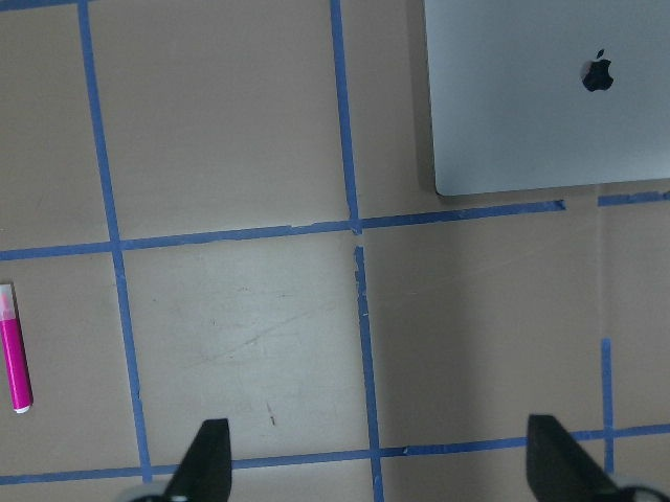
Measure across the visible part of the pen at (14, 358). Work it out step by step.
Actual span ≈ 13.5 cm
Endpoints: (2, 284), (24, 412)
Span in pixels = sqrt((24 - 2)^2 + (412 - 284)^2) = 130 px
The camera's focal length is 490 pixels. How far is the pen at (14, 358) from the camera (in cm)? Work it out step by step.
Distance from the camera = focal length * actual span / span in pixels = 490 * 13.5 / 130 = 50.9 cm
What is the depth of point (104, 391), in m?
0.51
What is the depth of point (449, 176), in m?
0.47
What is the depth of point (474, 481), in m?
0.52
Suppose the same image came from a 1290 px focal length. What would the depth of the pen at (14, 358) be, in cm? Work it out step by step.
Distance from the camera = focal length * actual span / span in pixels = 1290 * 13.5 / 130 = 134.0 cm
